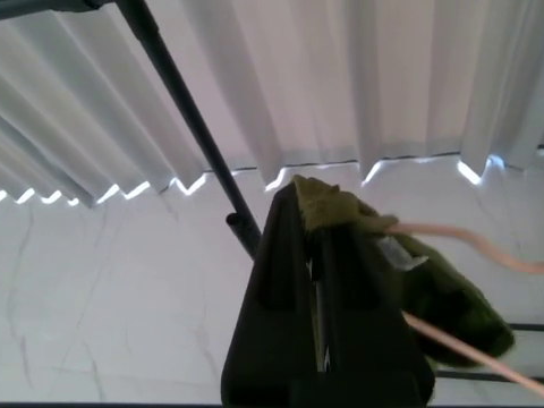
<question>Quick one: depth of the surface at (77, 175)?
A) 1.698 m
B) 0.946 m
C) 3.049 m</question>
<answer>A) 1.698 m</answer>
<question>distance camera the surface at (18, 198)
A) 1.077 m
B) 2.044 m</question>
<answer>B) 2.044 m</answer>
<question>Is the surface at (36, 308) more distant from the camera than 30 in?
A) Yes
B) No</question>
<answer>A) Yes</answer>
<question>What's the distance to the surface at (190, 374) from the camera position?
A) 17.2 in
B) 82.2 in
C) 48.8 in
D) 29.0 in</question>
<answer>C) 48.8 in</answer>
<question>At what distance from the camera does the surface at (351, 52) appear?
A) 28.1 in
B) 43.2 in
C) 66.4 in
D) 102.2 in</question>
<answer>B) 43.2 in</answer>
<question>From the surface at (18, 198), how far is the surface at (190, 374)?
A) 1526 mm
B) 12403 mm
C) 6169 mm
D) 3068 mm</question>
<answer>A) 1526 mm</answer>
